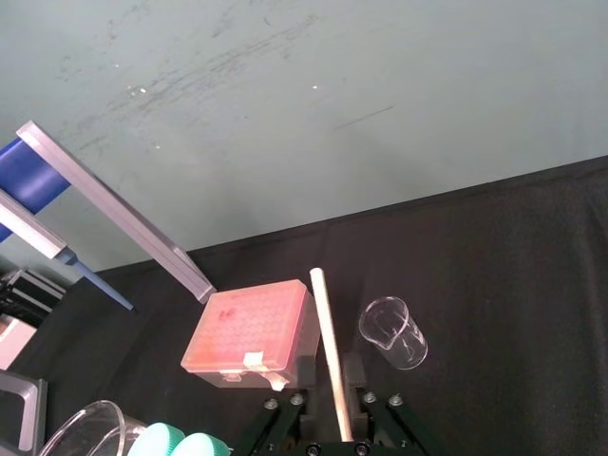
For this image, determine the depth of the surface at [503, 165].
0.677 m
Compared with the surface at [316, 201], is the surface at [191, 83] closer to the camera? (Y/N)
Y
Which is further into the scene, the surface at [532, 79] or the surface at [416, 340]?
the surface at [532, 79]
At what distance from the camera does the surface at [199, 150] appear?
0.817 m
